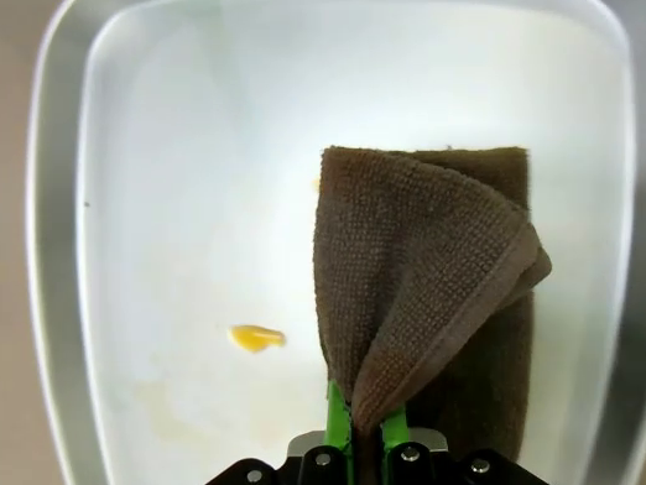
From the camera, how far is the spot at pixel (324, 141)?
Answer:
Roughly 7.2 inches.
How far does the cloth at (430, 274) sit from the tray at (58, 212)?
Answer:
Roughly 7.7 inches.
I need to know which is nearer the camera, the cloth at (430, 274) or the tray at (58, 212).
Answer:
The nearer one is the cloth.
